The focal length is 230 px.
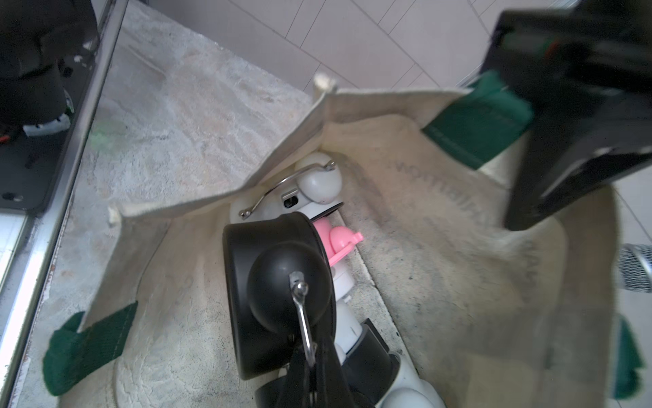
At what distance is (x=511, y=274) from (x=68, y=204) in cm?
39.0

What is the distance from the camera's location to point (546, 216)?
0.437 ft

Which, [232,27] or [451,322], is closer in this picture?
[451,322]

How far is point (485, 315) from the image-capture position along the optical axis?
0.201 meters

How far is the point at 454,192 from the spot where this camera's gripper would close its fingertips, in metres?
0.138

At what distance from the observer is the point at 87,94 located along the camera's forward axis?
257 millimetres

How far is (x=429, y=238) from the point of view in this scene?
0.218 meters

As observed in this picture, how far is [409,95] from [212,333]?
0.849 ft

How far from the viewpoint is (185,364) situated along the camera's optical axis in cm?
21.4

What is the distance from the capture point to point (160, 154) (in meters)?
0.282

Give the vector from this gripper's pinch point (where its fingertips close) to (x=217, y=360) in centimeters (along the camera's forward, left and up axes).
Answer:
(13.4, 10.1, -8.7)

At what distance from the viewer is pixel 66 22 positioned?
161 millimetres

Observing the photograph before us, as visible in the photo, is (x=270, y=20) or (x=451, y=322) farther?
(x=270, y=20)

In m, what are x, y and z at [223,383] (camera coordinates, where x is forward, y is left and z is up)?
(0.225, 0.093, -0.156)

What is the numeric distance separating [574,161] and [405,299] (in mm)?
207

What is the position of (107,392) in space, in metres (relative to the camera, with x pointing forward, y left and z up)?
(0.181, 0.167, -0.133)

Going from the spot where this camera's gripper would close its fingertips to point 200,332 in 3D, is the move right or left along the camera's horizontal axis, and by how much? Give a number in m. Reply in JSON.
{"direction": "left", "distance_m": 0.119}

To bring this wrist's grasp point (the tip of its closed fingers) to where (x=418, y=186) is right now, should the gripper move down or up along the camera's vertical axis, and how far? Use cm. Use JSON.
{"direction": "up", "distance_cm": 7.1}

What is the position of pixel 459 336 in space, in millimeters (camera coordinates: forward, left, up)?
(227, -142, -115)

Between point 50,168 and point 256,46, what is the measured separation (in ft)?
1.389

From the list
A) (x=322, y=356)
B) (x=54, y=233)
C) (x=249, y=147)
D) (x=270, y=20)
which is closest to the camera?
(x=322, y=356)

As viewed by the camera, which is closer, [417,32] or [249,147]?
[249,147]

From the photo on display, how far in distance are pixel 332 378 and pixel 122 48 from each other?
443mm

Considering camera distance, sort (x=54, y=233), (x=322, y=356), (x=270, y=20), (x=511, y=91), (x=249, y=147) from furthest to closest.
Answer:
1. (x=270, y=20)
2. (x=249, y=147)
3. (x=54, y=233)
4. (x=511, y=91)
5. (x=322, y=356)

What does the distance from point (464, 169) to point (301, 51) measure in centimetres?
50.3

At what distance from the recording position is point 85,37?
0.593 feet

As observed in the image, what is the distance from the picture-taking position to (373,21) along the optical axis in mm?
495
